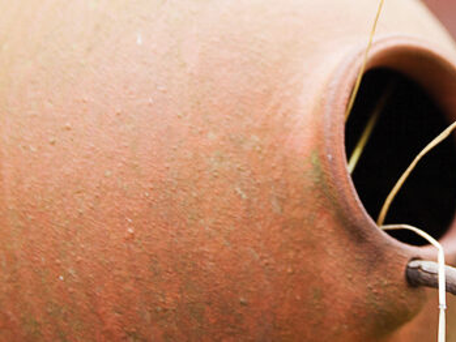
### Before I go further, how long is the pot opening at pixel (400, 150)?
Roughly 0.06 m

